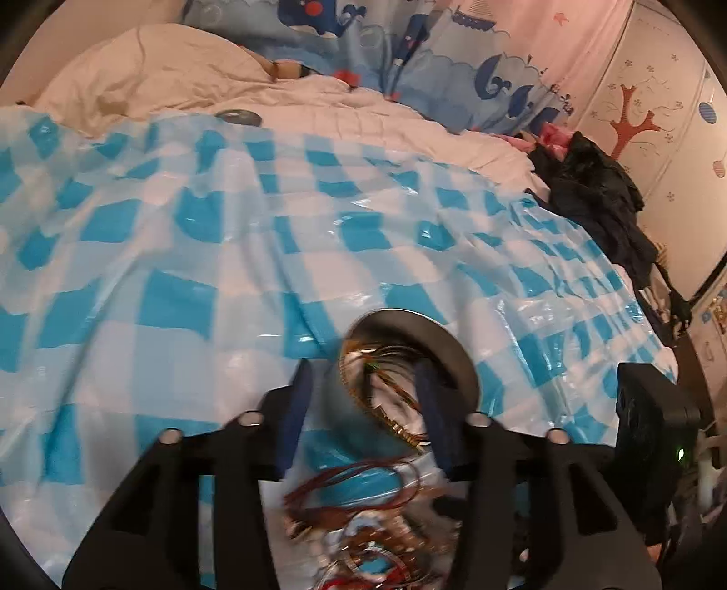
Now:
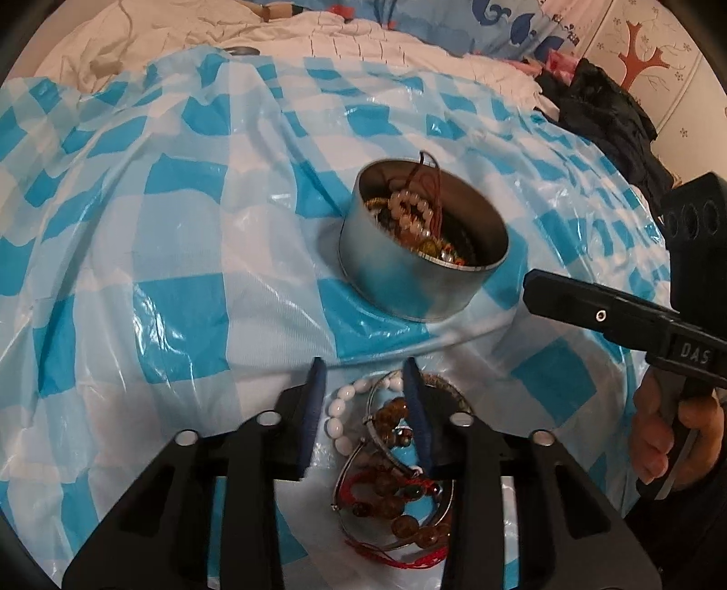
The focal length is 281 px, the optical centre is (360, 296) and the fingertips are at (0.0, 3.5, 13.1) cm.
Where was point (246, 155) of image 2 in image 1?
[236, 275]
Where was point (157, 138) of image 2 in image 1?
[151, 249]
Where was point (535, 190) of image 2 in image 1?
[516, 310]
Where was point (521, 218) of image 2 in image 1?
[498, 352]
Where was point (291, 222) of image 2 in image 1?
[276, 367]
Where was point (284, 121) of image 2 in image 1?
[276, 240]
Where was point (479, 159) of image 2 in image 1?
[465, 280]
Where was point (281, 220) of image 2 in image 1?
[268, 365]
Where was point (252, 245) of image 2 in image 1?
[241, 394]
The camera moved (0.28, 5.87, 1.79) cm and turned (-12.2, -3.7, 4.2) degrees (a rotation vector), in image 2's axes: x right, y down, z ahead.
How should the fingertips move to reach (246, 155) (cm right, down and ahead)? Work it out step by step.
Same point in image 1: (236, 275)
Lens distortion: too large to triangulate
Estimated depth ~ 19.3 cm
Right of the camera ~ -9.3 cm
Down from the camera ~ -11.3 cm
From the fingertips = (right, down, depth) - fingertips = (-9.3, -11.3, 19.3) - (0.0, 3.5, 13.1) = (-9.3, -14.8, 6.2) cm
Between the fingers? no
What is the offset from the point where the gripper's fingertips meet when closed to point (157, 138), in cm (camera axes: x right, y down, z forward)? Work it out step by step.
Same point in image 1: (151, 249)
Lens distortion: too large to triangulate
Estimated depth ~ 13.7 cm
Right of the camera ~ -14.5 cm
Down from the camera ~ -11.3 cm
From the fingertips = (right, down, depth) - fingertips = (-14.5, -11.3, 13.7) - (0.0, 3.5, 13.1) = (-14.5, -14.8, 0.6) cm
Between the fingers? no
